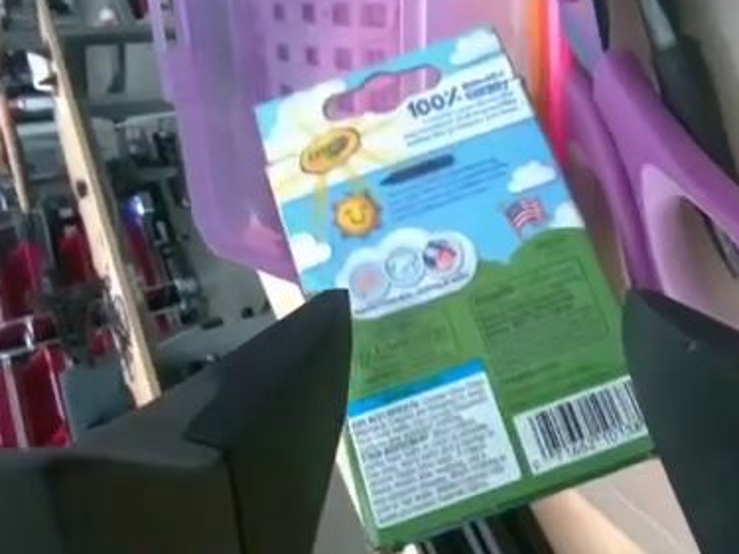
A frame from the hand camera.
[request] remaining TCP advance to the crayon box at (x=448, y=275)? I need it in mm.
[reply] Around 37 mm to go.
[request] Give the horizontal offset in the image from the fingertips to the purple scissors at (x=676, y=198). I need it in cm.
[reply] 4.5 cm right.
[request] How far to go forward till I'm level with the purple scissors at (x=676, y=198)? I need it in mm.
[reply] It's 40 mm.
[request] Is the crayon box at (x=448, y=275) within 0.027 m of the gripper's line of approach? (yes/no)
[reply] Yes.
